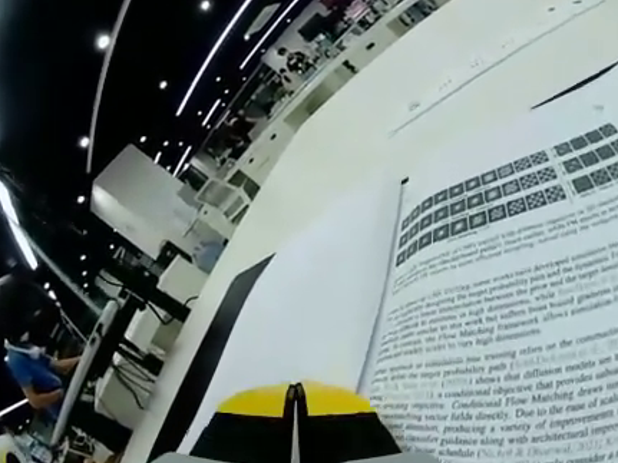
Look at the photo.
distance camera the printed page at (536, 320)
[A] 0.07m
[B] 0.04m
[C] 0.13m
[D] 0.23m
[A] 0.07m
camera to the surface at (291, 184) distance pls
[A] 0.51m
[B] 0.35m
[A] 0.51m
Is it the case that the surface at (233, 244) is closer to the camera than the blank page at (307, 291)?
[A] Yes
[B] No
[B] No
